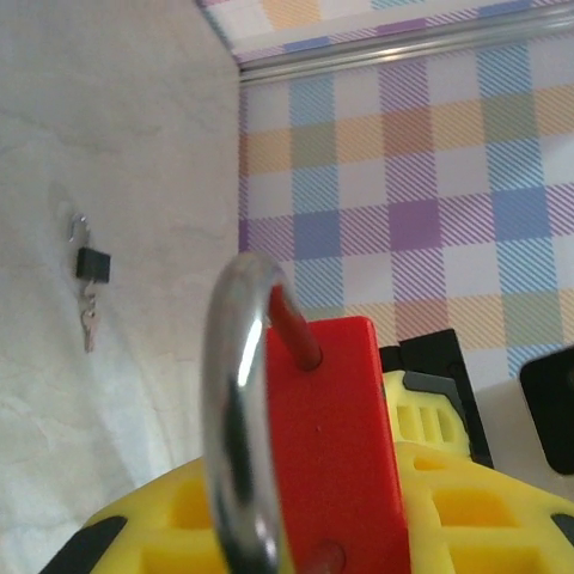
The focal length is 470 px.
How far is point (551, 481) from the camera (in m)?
0.159
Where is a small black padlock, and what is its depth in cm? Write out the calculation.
Location: (93, 263)
Opposite edges: (76, 263), (109, 266)
Apparent span = √((109 - 76)² + (266 - 263)²) = 33 px
Physical span ≈ 3.1 cm
Depth = focal length · physical span / apparent span = 470 · 3.1 / 33 = 44.2 cm
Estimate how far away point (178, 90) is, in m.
0.635
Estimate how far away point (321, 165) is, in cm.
87.7
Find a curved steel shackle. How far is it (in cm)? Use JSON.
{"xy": [250, 293], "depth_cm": 5.1}
